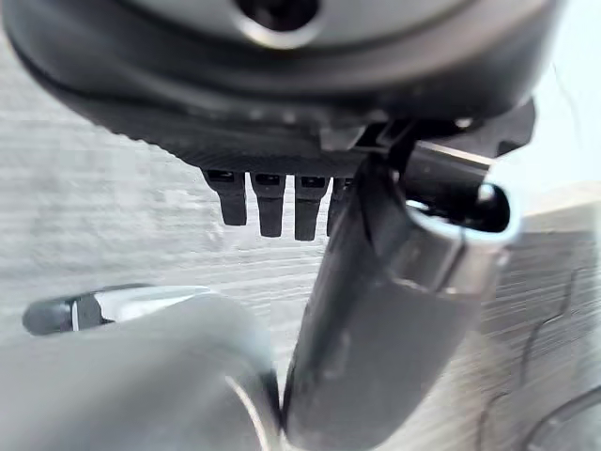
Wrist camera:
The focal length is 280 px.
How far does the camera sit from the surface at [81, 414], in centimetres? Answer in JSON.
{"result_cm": 9.0}

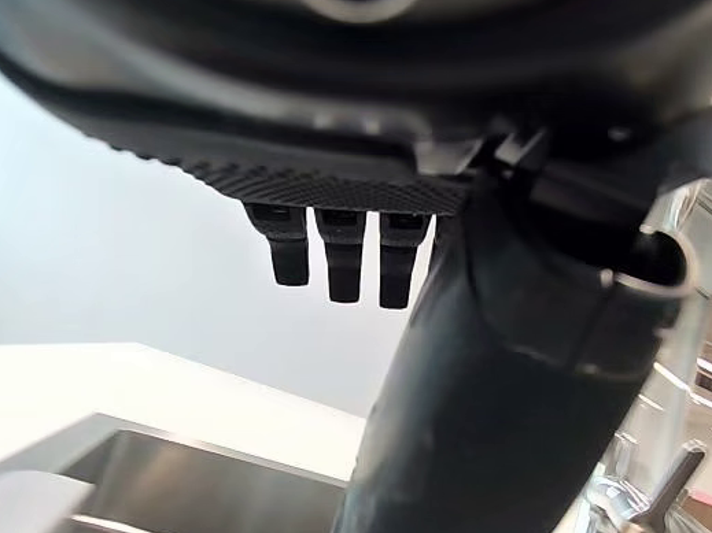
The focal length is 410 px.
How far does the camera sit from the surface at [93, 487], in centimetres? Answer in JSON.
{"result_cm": 29.6}

